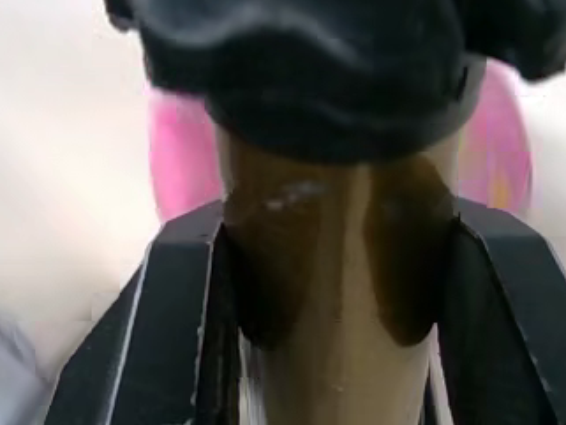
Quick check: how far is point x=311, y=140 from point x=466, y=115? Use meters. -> Close to 0.017 m.
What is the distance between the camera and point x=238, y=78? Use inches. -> I'd say 2.3 in.
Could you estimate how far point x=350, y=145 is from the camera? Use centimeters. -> Point x=350, y=145 sits about 6.5 cm away.
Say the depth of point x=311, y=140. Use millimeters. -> 64 mm.
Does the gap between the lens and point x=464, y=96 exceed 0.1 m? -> no
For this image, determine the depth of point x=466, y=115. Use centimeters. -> Maybe 7.0 cm.
